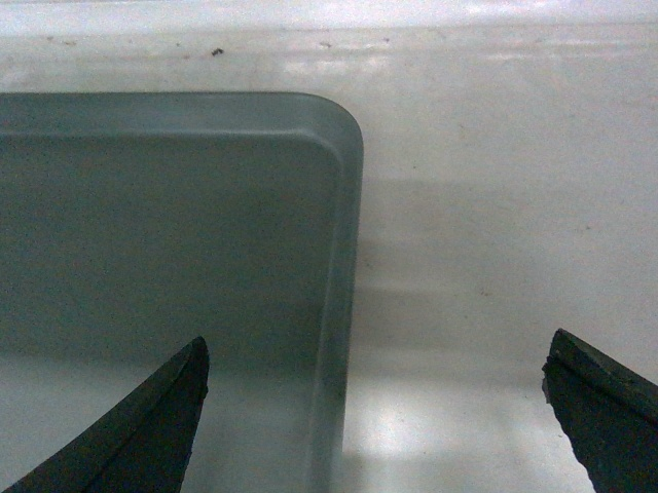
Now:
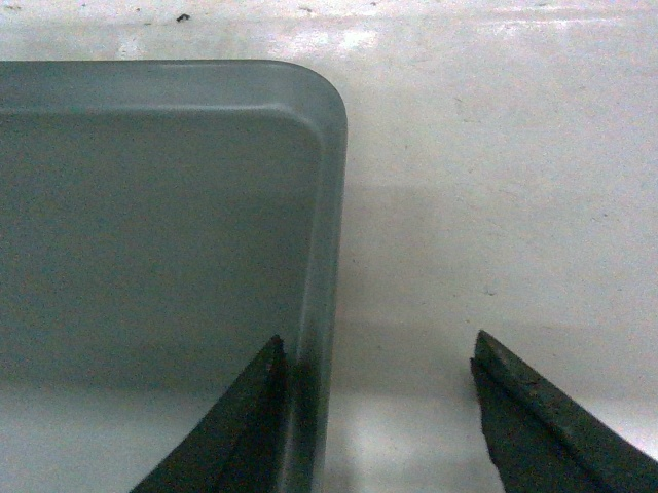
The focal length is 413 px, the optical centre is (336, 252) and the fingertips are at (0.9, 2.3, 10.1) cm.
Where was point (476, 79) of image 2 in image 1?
[478, 108]
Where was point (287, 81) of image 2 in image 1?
[312, 110]
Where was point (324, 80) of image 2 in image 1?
[344, 110]
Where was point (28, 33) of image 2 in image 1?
[81, 65]
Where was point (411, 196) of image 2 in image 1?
[419, 210]
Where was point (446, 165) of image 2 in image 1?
[450, 183]
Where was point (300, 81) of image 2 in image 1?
[323, 110]
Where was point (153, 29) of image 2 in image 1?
[191, 61]
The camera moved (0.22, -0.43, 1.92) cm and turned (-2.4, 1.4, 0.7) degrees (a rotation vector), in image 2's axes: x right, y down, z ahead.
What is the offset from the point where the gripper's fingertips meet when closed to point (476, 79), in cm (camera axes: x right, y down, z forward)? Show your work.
Match in image 1: (478, 108)
Lens distortion: small
Corrected for the turn = (478, 108) rotated by (2.4, -1.4, -0.7) degrees = (467, 88)
Parallax in x = 467 − 476 = -9 px, too small to triangulate
Estimated depth ≈ 16.4 cm
Right of the camera = (x − centre x) × depth / focal length = (476 − 336) × 16.4 / 413 = 5.6 cm
Down from the camera = (y − centre y) × depth / focal length = (79 − 252) × 16.4 / 413 = -6.9 cm
From the fingertips = (right, down, depth) − fingertips = (5.6, -6.9, 16.4) − (0.9, 2.3, 10.1) = (4.7, -9.2, 6.3) cm
Between the fingers? no
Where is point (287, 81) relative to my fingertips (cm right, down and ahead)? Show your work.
Match in image 1: (312, 110)
Lens distortion: small, but there's too little parallax to triangulate reliably
Estimated depth ≈ 14.7 cm
Right of the camera = (x − centre x) × depth / focal length = (287 − 336) × 14.7 / 413 = -1.7 cm
Down from the camera = (y − centre y) × depth / focal length = (81 − 252) × 14.7 / 413 = -6.1 cm
From the fingertips = (right, down, depth) − fingertips = (-1.7, -6.1, 14.7) − (0.9, 2.3, 10.1) = (-2.6, -8.4, 4.6) cm
Between the fingers? no
